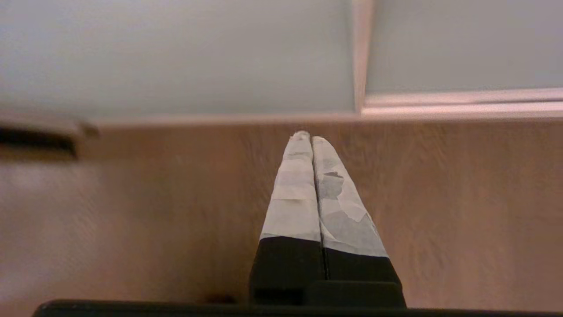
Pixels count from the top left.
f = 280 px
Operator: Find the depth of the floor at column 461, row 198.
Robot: Roughly 28.2 inches.
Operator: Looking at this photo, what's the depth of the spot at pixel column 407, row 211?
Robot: It's roughly 29.1 inches from the lens.
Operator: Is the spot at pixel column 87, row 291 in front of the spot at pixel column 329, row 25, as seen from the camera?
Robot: no
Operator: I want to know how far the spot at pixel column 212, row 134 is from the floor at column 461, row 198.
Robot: Around 28.0 inches, point to point.
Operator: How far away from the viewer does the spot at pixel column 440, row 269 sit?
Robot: That's 28.2 inches.
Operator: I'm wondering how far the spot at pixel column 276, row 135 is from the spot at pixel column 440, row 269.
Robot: That's roughly 22.0 inches.
